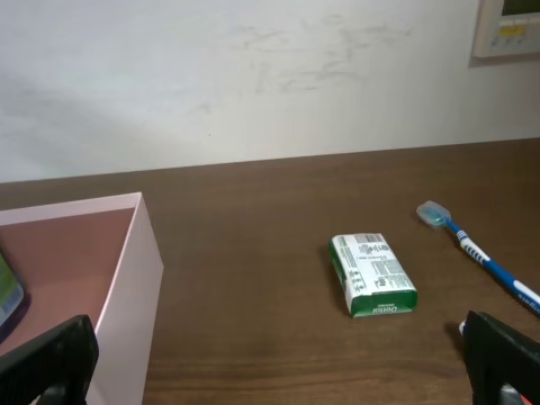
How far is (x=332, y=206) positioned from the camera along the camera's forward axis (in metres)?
0.478

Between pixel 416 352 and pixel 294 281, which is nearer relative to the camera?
pixel 416 352

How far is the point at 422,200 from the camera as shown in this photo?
0.475m

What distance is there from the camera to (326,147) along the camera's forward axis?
2.059ft

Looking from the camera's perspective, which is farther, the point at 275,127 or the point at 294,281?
the point at 275,127

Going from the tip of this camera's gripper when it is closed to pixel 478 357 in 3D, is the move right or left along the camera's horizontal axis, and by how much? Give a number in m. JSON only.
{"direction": "right", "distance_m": 0.050}

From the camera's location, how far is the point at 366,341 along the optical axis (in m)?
0.292

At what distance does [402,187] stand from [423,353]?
27.8 cm

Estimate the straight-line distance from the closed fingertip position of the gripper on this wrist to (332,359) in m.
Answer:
0.210

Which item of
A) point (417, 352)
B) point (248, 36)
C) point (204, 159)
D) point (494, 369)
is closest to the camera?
point (494, 369)

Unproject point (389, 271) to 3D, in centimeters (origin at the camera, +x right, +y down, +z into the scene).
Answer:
(10.5, 6.1, 32.0)

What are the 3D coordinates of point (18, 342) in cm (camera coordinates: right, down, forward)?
(-22.2, 12.4, 32.0)

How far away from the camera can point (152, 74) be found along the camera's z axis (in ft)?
1.827

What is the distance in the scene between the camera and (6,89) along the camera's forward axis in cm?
55.7

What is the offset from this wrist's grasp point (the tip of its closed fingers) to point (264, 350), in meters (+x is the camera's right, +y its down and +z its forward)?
(-0.004, 0.084, 0.197)

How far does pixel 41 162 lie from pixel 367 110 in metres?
0.557

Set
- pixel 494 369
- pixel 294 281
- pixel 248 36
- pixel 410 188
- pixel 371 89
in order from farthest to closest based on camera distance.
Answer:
pixel 371 89, pixel 248 36, pixel 410 188, pixel 294 281, pixel 494 369

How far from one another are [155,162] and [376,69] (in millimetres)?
393

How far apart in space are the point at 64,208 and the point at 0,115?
36.5 cm

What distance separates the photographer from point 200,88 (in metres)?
0.570

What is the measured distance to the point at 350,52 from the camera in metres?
0.554

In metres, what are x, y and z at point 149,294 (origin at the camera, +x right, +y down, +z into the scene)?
(-0.108, 0.082, 0.325)

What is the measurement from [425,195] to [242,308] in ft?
0.979

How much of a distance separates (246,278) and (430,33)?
460 mm

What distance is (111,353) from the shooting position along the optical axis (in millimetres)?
222

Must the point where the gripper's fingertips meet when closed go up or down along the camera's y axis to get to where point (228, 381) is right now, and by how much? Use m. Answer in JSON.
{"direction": "down", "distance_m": 0.098}

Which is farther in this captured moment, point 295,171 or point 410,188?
point 295,171
